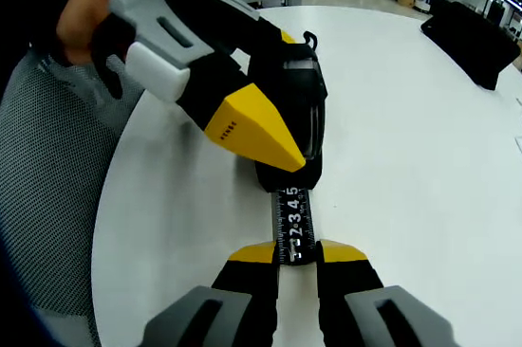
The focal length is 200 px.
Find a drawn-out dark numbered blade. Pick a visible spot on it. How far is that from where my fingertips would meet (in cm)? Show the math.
Where the fingertips would meet: at (297, 239), depth ≈ 12.5 cm
Drawn-out dark numbered blade: at (293, 225), depth ≈ 11.6 cm
Forward = object depth - fingertip depth = 11.6 - 12.5 = -0.9 cm
Right of the fingertips ≈ -0.3 cm
Down from the fingertips ≈ -1.5 cm
Total distance = √(forward² + right² + down²) = √((-0.9)² + (-0.3)² + (-1.5)²) = 1.8 cm
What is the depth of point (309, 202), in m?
0.13
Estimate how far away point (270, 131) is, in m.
0.09
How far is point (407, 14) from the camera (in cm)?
267.6
